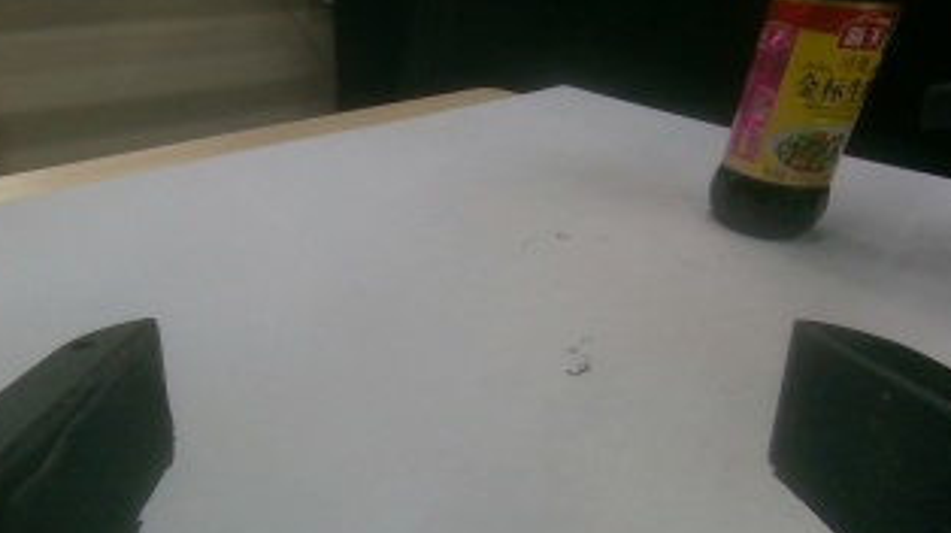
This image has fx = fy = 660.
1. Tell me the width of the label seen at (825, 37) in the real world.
5.9 centimetres.
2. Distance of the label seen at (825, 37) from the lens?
33.6 centimetres.
